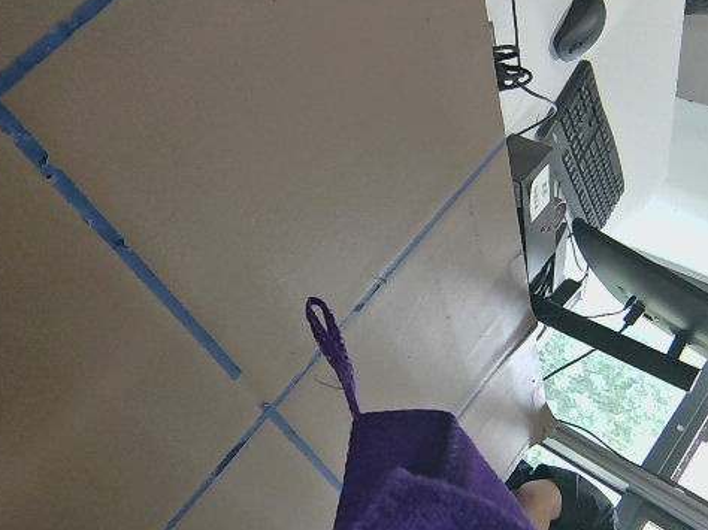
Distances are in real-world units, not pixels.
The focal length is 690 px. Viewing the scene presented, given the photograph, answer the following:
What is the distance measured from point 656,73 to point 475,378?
74.5 cm

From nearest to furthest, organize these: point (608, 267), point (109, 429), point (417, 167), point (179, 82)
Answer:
point (179, 82)
point (109, 429)
point (417, 167)
point (608, 267)

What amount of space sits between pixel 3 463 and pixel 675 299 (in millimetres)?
817

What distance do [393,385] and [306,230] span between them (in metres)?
0.312

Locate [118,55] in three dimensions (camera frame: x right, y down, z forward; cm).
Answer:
(-13.6, -12.1, 40.5)

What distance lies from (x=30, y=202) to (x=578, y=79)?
2.966 feet

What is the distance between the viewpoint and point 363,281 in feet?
2.279

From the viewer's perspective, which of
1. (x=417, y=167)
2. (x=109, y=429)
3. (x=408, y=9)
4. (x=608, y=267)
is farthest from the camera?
(x=608, y=267)

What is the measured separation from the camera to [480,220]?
826 millimetres

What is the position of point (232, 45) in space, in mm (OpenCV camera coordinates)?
(-80, -145, 462)

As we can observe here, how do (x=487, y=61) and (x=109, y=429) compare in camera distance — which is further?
(x=487, y=61)

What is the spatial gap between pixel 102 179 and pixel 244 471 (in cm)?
35.6

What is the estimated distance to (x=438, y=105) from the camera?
665 mm

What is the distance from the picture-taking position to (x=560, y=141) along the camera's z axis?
3.642 feet

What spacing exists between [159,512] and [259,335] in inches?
7.00

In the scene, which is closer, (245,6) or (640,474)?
(245,6)

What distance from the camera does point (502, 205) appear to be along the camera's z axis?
0.853m

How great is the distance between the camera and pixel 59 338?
45.4cm

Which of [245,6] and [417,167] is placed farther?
[417,167]

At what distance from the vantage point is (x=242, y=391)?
62.3cm

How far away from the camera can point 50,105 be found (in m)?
0.387

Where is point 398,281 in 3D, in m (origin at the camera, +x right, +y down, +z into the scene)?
(0.047, 0.018, 0.744)

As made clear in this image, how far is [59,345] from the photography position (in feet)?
1.497
